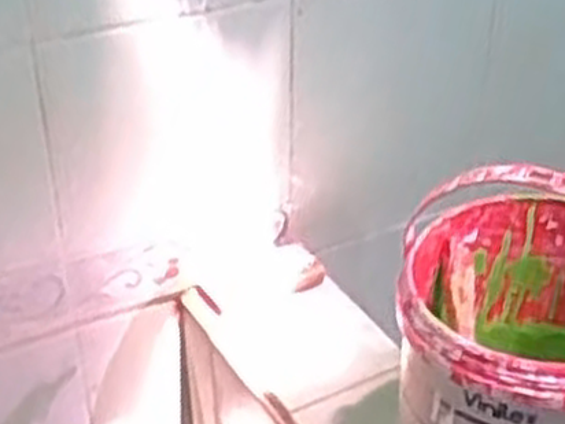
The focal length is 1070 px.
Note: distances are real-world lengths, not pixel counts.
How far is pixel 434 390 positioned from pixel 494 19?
57.5cm

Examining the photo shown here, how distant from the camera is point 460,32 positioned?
1091 mm

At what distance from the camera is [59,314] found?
36.23 inches

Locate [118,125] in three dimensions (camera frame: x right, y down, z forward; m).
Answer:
(-0.129, -0.068, 0.869)

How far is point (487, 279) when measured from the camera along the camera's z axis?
74.8 centimetres

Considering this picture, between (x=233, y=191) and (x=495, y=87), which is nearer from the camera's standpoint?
(x=233, y=191)

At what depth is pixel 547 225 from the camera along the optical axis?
71.9 cm

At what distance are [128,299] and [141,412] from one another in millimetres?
153

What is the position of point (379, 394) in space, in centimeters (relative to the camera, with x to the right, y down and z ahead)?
(7.5, 14.1, 82.3)

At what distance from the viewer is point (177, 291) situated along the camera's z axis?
965mm

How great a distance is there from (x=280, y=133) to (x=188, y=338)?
0.203 m

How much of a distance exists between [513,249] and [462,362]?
0.169 metres

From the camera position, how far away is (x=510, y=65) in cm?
117.5

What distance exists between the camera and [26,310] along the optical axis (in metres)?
0.902

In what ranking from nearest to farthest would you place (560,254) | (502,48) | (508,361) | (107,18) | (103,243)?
(508,361)
(560,254)
(107,18)
(103,243)
(502,48)

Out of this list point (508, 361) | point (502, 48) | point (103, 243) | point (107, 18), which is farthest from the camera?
point (502, 48)

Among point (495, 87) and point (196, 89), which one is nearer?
point (196, 89)

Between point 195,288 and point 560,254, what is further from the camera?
point 195,288

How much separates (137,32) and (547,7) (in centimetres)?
47.9

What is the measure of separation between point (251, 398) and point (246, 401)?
1.0cm

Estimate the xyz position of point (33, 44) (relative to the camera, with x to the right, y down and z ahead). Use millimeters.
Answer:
(-180, -121, 807)

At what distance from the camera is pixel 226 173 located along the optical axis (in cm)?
95.0

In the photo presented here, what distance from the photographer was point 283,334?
0.951 metres
